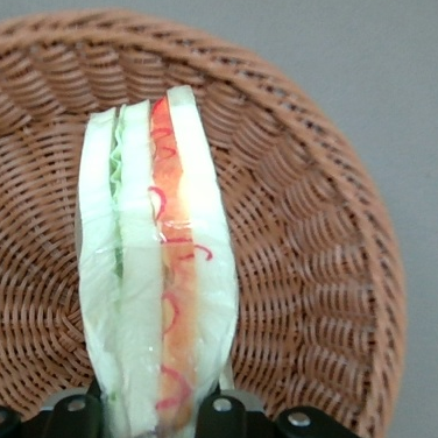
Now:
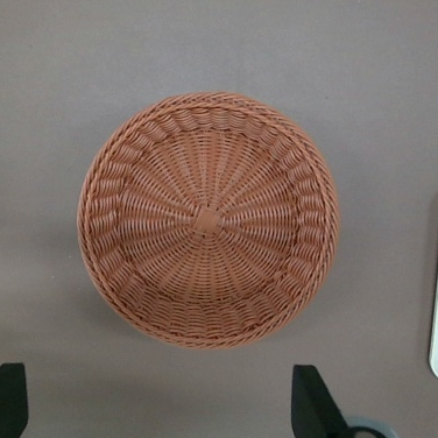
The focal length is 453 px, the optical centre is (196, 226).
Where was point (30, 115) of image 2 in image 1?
out of view
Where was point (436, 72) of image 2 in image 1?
out of view
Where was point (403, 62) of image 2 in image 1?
out of view
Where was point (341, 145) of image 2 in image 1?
[420, 272]
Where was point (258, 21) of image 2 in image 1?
out of view
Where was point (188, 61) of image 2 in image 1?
out of view
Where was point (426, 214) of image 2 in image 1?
out of view
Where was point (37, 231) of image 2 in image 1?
out of view
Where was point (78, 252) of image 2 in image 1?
out of view
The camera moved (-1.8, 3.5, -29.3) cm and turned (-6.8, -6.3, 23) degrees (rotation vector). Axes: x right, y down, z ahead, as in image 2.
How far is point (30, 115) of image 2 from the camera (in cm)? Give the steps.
Same point in image 1: out of view, so can't triangulate
Estimated depth ≈ 54.3 cm
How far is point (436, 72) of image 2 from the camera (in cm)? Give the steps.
Same point in image 1: out of view, so can't triangulate
Estimated depth ≈ 53.2 cm
